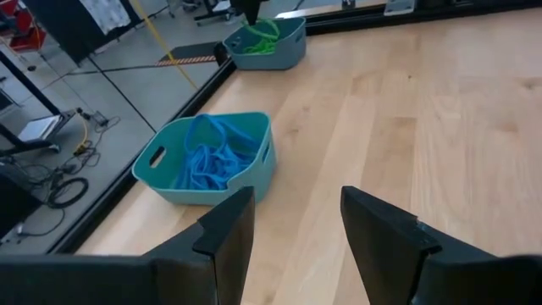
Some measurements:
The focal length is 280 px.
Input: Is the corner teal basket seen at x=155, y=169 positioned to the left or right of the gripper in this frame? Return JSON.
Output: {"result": "left"}
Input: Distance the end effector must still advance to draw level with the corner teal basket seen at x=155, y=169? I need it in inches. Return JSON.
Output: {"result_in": 8.3}
